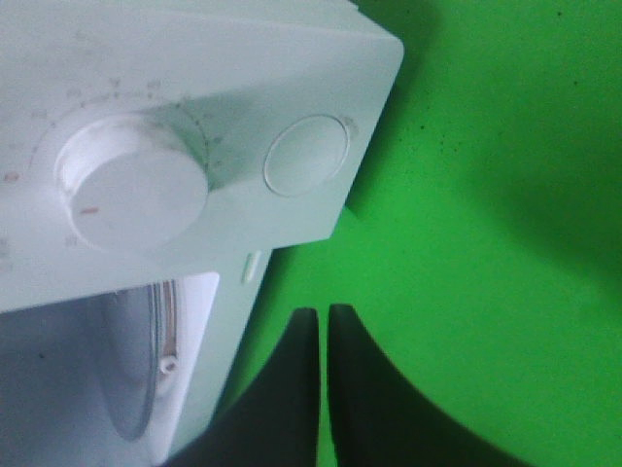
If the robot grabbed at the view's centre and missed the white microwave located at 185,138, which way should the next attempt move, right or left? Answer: left
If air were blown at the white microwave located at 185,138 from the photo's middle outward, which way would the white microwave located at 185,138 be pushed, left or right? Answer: left
